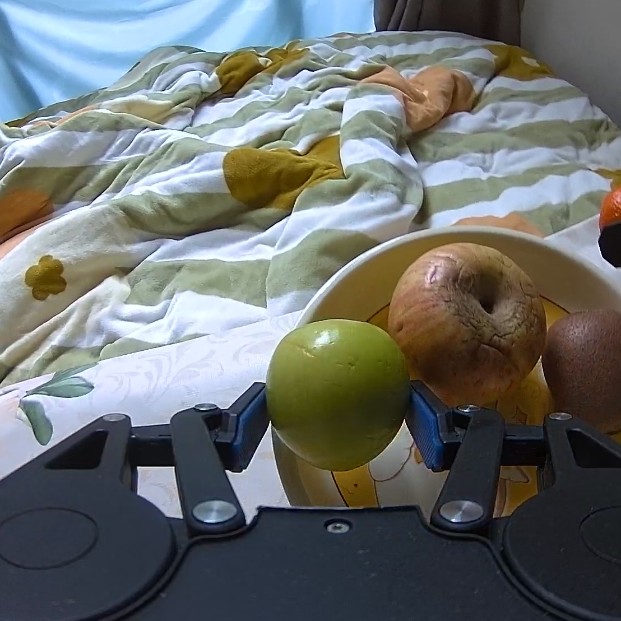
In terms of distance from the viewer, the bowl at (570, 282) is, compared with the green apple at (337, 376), farther.
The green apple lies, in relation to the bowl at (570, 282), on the left side of it in the image.
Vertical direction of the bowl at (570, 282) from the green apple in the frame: up
